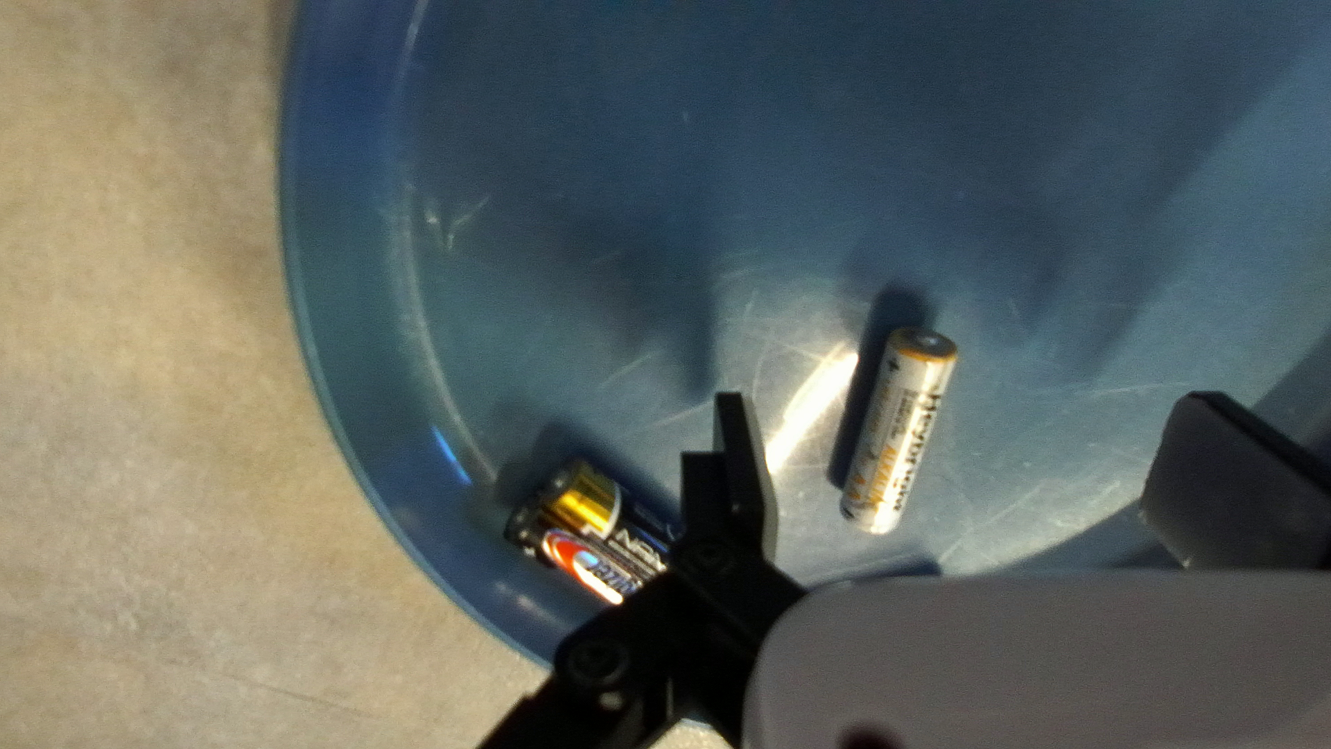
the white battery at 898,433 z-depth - 16 cm
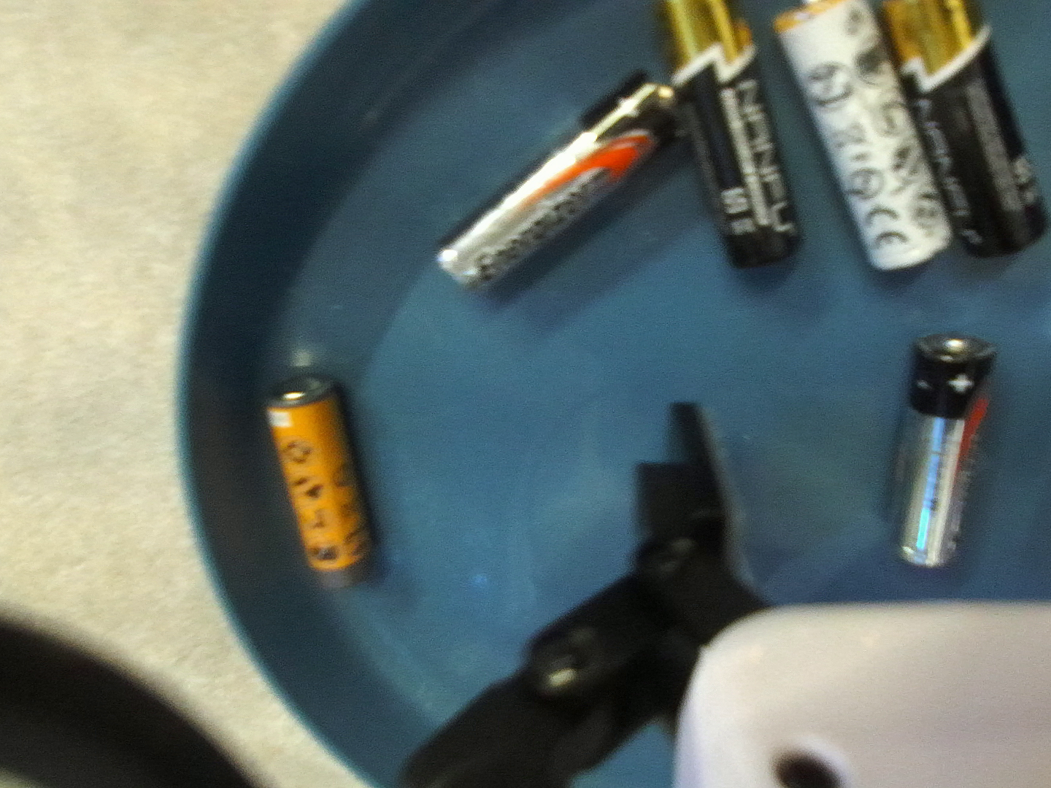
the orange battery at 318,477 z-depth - 16 cm
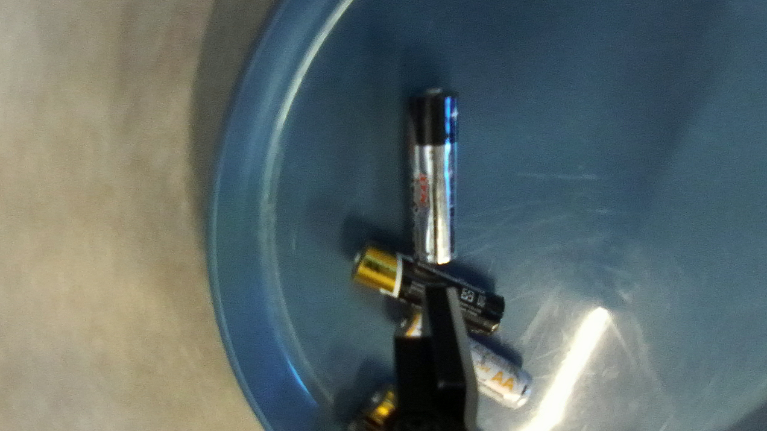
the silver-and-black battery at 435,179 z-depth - 19 cm
